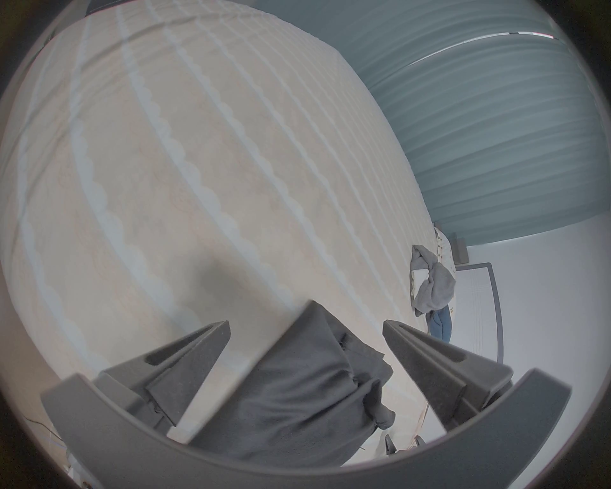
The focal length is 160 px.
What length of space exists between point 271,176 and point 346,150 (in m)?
0.215

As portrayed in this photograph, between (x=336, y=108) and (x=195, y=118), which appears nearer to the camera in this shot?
(x=195, y=118)

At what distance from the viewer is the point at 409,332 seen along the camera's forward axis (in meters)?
0.069

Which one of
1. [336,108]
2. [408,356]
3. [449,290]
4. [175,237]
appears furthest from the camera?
[449,290]

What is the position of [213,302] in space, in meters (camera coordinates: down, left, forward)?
(0.044, 0.069, 0.112)

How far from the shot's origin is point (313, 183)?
21.9cm

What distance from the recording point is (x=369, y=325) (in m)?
0.255

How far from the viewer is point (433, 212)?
4.300 ft

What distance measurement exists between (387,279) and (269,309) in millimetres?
277

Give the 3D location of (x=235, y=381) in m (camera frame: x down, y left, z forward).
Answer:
(0.114, 0.057, 0.107)

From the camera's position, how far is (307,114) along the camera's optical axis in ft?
0.803

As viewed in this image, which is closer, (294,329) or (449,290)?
(294,329)

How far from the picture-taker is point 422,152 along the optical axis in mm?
1025

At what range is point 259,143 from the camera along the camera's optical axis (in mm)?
171

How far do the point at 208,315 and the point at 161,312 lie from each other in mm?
34

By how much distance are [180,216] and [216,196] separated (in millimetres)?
36

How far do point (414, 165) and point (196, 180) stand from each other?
5.041 feet

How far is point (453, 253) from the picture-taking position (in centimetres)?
122.2

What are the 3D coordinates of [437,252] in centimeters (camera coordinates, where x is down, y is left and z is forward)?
(5.2, -94.5, 97.7)

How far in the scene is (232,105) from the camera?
0.153 metres

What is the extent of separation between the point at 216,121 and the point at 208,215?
11.0cm

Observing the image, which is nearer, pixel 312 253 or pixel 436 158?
pixel 312 253

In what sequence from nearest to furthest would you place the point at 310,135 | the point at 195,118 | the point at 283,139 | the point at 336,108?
the point at 195,118 → the point at 283,139 → the point at 310,135 → the point at 336,108
